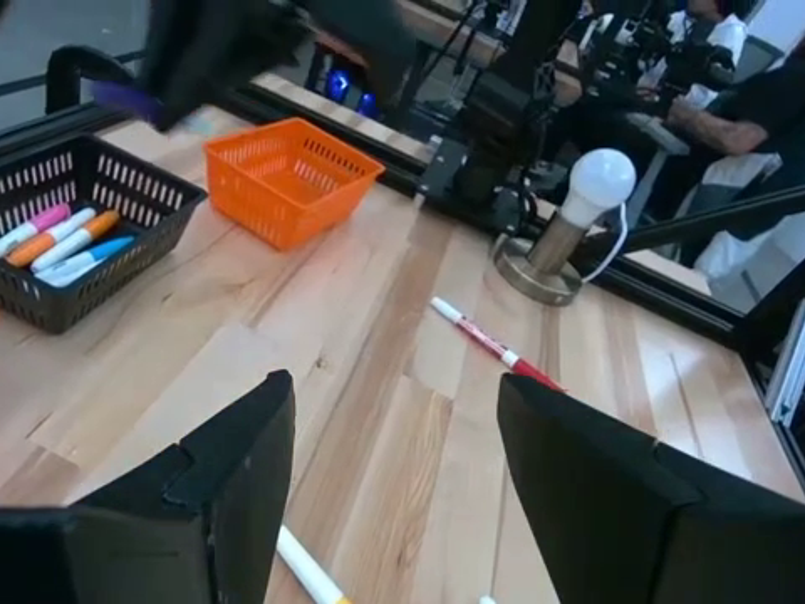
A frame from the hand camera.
Q: If the picture were flipped upside down, would the white-capped marker @ (x=309, y=572) be above the red marker @ (x=446, y=311)?
A: yes B: no
A: A
Q: Would the white-capped marker @ (x=309, y=572) have a bigger row number than the red marker @ (x=446, y=311) in an image array where row 0 is the top?
A: no B: yes
A: B
Q: After exchanging the positions of the red marker @ (x=446, y=311) and the white-capped marker @ (x=309, y=572), would the camera see the white-capped marker @ (x=309, y=572) as the more distant of the two?
A: yes B: no
A: A
Q: If the arm was aimed at the white-capped marker @ (x=309, y=572) but stopped at the red marker @ (x=446, y=311), on which side of its target did it miss, left or right?
A: right B: left
A: A
Q: If a gripper meant to grasp the leftmost of the white-capped marker @ (x=309, y=572) or the red marker @ (x=446, y=311) in the image slipped onto the other one, which did it end up grasping?
A: the red marker B: the white-capped marker
A: A
Q: Suppose the red marker @ (x=446, y=311) and the white-capped marker @ (x=309, y=572) were shifted, keeping their distances from the camera, so it looked straight through both. Which would be in front, the white-capped marker @ (x=309, y=572) or the red marker @ (x=446, y=311)?
A: the red marker B: the white-capped marker
A: B
